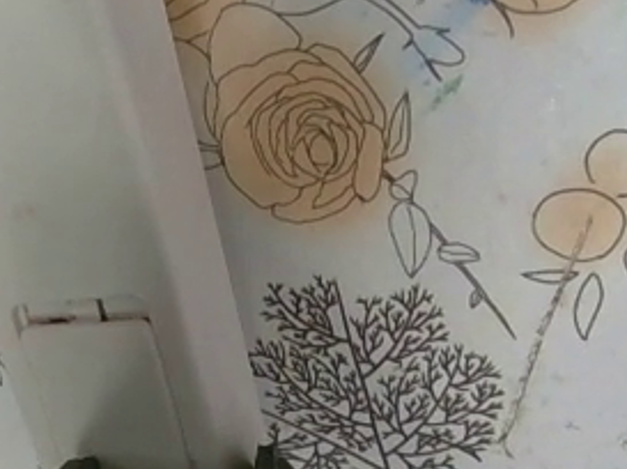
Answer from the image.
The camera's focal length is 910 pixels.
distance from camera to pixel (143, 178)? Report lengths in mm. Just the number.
123
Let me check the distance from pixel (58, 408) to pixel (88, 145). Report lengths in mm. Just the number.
44
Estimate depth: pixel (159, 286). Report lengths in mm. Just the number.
128
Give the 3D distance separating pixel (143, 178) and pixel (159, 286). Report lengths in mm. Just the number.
16
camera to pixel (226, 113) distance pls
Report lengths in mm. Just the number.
141
